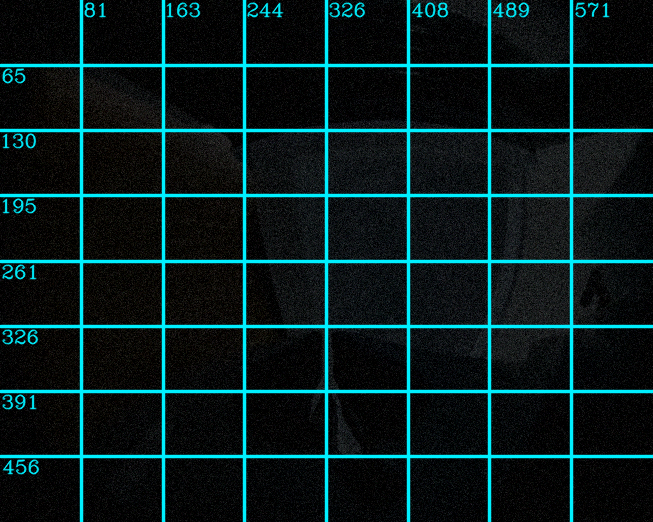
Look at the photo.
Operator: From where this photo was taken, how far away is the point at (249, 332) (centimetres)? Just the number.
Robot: 9.8
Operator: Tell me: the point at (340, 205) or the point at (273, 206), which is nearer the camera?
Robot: point at (273, 206)
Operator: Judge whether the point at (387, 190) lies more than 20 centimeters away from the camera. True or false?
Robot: true
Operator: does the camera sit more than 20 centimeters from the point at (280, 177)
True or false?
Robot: false
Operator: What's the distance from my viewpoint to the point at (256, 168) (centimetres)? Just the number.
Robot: 8.8
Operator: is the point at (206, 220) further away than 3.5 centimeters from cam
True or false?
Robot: true
